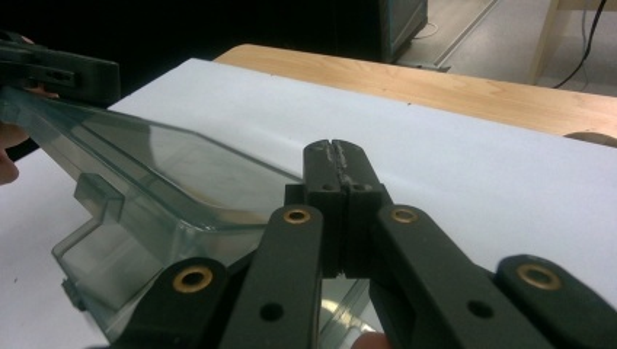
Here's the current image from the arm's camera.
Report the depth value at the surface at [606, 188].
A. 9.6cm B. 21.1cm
B
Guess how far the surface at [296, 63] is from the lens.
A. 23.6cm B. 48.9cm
B
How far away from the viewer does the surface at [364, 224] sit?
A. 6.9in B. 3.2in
B
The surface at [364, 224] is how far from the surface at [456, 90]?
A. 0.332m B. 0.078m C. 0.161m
A
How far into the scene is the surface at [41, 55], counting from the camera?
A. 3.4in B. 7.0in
B
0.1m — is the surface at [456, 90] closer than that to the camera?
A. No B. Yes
A
